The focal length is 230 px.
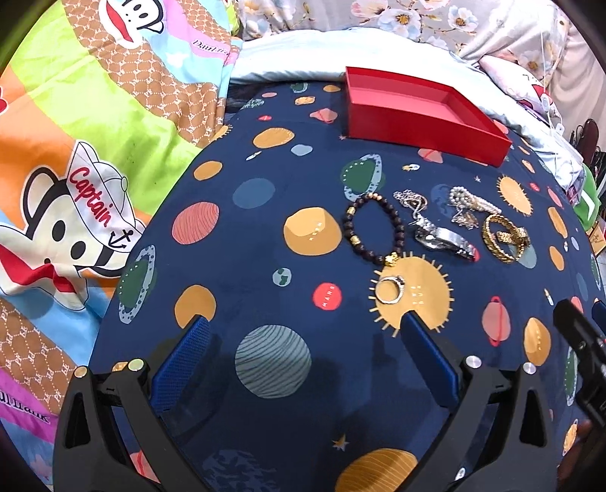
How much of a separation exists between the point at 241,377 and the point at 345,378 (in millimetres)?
64

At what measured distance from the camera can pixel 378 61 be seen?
44.9 cm

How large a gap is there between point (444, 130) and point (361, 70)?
24.9 cm

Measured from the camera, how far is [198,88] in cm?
34.3

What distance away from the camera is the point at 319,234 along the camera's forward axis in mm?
184

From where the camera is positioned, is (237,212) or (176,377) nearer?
(176,377)

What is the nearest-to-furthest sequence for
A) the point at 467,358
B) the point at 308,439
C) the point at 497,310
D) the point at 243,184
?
1. the point at 467,358
2. the point at 308,439
3. the point at 497,310
4. the point at 243,184

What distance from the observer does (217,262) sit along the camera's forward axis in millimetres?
173

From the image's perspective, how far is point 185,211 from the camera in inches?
8.04

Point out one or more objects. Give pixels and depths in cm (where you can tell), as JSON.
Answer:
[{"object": "dark bead bracelet", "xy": [369, 229]}, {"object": "navy planet-print cloth", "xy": [246, 246], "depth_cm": 18.0}, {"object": "empty red box", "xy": [420, 113], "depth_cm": 21.5}, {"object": "pearl bracelet", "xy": [474, 200]}, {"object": "silver ring", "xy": [390, 290]}, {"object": "gold bangle", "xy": [503, 236]}]

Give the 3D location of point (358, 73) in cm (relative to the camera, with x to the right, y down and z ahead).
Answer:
(10.9, -34.2, 36.0)

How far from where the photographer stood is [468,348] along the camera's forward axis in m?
0.125

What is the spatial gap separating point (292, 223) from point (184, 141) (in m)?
0.272

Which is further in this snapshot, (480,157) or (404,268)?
(480,157)

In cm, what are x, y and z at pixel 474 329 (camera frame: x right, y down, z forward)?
(12.9, 6.3, 13.3)

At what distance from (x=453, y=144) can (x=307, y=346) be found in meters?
0.293

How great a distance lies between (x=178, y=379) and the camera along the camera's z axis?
7.3 cm

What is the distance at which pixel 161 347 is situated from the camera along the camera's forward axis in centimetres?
7.6
